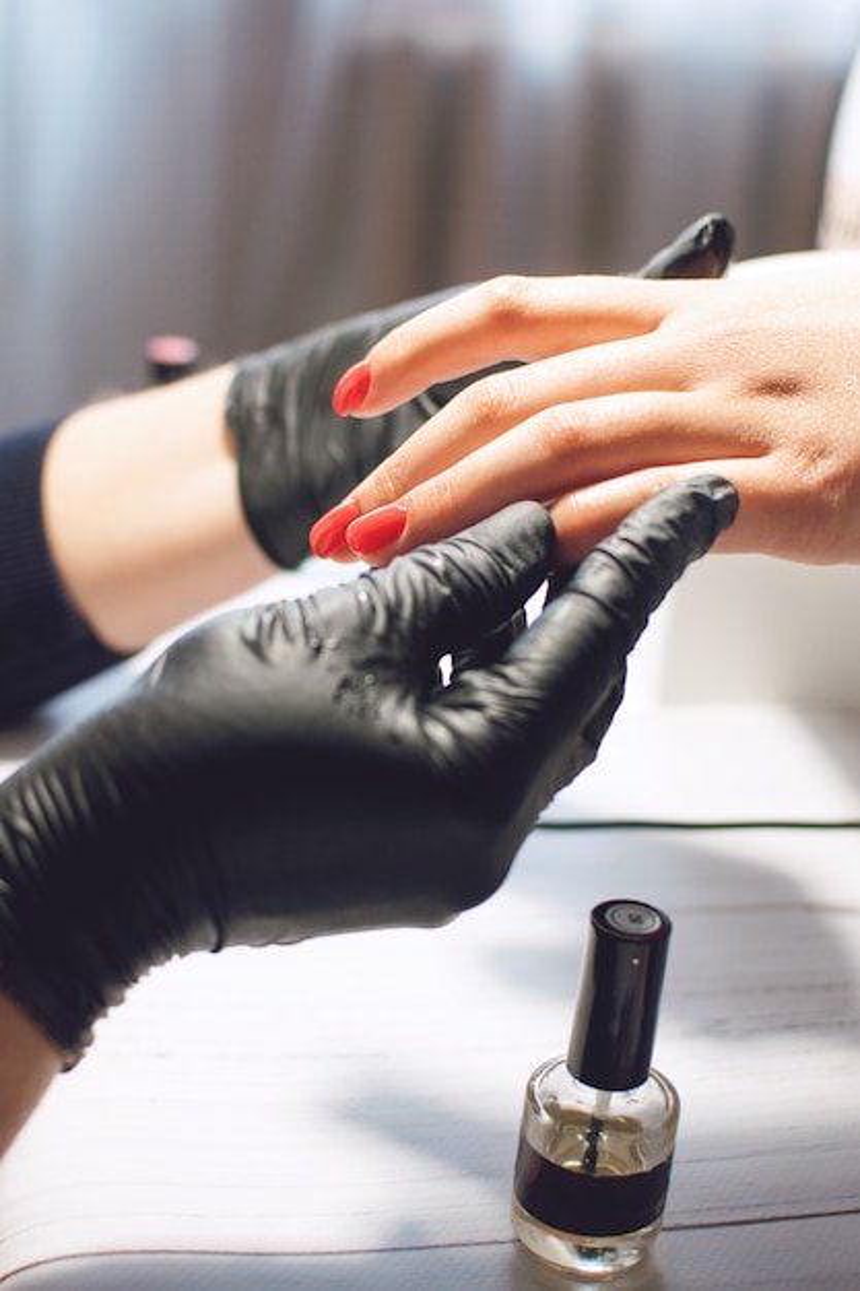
Operator: Please estimate the real-world length of the clear glass bottle @ (x=601, y=1110), taking its longest visible dimension. Round it.
Robot: My estimate is 8 cm.
Operator: Please estimate the real-world length of the black bottle cap @ (x=619, y=995), taking its longest visible dimension. Round it.
Robot: My estimate is 4 cm.
Operator: Would the clear glass bottle @ (x=601, y=1110) make it through a 5.7 cm-wide passage?
Robot: Yes.
Operator: Which is at less depth: the black latex glove @ (x=353, y=446) or the clear glass bottle @ (x=601, y=1110)?
Robot: The clear glass bottle, I think.
